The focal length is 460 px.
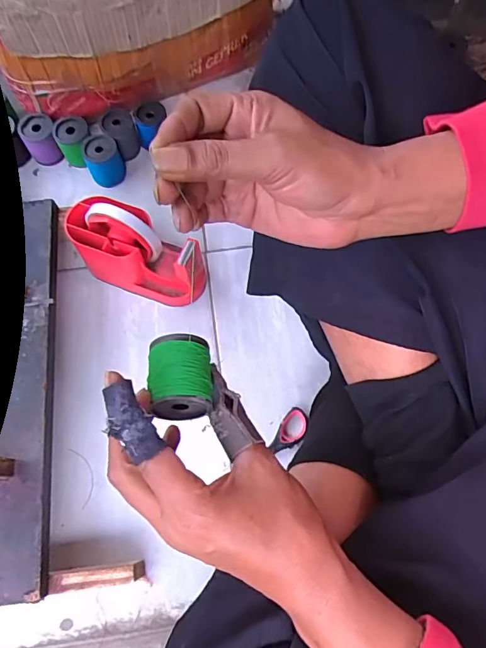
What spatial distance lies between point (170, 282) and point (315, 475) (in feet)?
0.873

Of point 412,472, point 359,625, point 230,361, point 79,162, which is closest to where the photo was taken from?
point 359,625

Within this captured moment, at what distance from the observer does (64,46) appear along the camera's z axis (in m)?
0.516

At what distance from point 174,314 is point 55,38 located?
12.96 inches

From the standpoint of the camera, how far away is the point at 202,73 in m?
0.639

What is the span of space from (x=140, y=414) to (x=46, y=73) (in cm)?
48.2

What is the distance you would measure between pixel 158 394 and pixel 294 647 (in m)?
0.185

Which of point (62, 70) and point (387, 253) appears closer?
point (387, 253)

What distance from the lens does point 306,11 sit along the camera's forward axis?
0.352m

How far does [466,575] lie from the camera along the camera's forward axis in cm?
30.9

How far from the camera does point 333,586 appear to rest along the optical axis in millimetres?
266

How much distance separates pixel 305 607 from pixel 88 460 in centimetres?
29.8

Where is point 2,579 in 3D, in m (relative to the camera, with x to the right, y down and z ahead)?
(-0.201, 0.214, 0.385)

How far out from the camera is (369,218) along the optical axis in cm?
30.6

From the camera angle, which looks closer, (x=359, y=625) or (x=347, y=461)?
(x=359, y=625)

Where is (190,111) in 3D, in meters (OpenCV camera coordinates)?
(-0.032, -0.128, 0.276)

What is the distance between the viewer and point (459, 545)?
12.50 inches

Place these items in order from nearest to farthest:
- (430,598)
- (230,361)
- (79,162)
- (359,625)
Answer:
(359,625)
(430,598)
(230,361)
(79,162)

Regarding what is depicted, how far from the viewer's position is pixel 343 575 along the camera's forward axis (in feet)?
0.887

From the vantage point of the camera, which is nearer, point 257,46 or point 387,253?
point 387,253

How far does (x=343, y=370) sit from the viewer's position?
0.426 meters

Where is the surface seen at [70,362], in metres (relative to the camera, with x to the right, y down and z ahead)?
(-0.196, 0.044, 0.523)

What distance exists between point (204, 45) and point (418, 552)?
2.004 ft
